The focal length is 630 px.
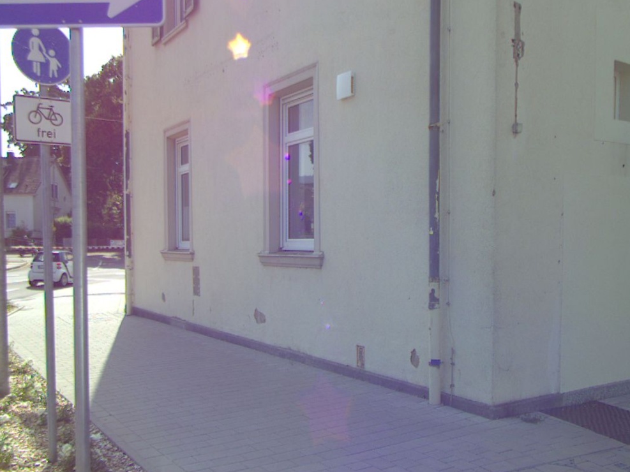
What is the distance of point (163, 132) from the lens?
40.8 feet

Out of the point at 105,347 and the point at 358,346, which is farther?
the point at 105,347

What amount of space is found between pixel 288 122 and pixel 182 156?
13.9 feet

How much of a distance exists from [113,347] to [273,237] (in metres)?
2.97

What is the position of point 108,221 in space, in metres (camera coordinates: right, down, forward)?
(-25.05, -1.60, 76.12)

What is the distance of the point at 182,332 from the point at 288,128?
3.96 metres

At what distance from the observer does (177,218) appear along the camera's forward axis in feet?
41.3

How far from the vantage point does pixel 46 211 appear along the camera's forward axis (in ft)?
222

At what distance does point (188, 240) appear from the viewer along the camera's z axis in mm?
11386

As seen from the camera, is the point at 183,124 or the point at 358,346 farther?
the point at 183,124

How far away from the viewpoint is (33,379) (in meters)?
7.10

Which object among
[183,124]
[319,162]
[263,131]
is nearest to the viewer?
[319,162]

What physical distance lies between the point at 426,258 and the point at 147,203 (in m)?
8.59

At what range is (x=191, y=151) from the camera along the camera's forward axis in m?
11.2

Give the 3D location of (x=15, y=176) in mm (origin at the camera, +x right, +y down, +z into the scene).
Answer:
(-31075, -5889, 65397)

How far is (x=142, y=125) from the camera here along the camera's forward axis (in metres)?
13.5

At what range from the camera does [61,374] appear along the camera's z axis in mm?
7528

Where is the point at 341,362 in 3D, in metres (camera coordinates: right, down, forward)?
(0.32, 1.45, 7.40)

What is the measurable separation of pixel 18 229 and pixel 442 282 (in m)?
61.7

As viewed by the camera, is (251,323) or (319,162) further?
(251,323)

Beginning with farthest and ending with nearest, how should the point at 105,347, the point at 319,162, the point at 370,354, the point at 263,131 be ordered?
the point at 105,347 > the point at 263,131 > the point at 319,162 > the point at 370,354

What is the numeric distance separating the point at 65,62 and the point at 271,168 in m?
6.38

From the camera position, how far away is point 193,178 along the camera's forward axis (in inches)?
442
